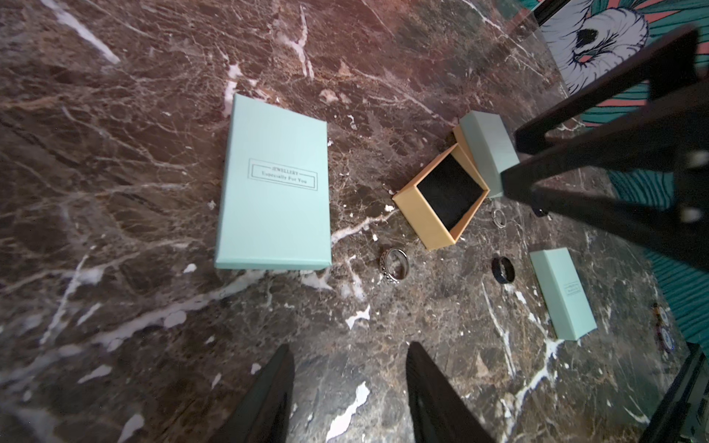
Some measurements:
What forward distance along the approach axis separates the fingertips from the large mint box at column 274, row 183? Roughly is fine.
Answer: 2 inches
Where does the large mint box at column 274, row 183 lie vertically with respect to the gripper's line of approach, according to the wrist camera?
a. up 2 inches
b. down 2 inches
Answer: a. up 2 inches
